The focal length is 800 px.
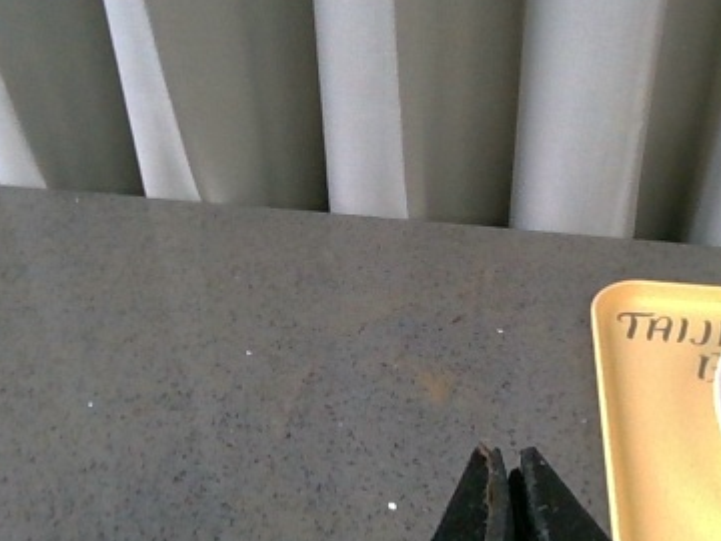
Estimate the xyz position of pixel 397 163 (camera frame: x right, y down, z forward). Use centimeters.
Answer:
(2.4, -6.8, 51.4)

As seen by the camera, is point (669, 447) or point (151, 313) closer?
point (669, 447)

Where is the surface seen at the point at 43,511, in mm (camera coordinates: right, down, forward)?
(-142, 109, 367)

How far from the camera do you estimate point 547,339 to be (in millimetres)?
463

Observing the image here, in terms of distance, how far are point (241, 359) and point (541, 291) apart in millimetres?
193

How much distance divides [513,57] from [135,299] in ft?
0.93

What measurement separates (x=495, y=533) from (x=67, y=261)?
0.52m

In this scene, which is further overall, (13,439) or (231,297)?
(231,297)

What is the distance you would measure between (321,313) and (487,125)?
0.17 m

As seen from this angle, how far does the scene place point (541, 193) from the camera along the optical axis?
0.53m

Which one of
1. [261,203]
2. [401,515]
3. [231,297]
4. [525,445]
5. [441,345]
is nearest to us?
[401,515]

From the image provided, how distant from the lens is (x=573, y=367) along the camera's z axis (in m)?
0.44

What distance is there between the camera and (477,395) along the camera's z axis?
42.2cm

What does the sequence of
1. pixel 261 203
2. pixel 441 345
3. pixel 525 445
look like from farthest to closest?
1. pixel 261 203
2. pixel 441 345
3. pixel 525 445

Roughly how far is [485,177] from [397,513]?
276 millimetres

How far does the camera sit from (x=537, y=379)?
0.43m

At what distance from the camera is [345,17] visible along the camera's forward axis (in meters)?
0.47

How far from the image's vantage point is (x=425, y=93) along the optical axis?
0.50 m

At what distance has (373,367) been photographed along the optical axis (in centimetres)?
44.5

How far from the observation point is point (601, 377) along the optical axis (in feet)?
1.36

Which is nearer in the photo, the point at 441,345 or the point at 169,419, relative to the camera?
the point at 169,419

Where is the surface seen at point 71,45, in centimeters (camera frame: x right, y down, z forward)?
(-19.0, -14.8, 55.0)

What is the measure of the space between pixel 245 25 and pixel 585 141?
0.23 metres
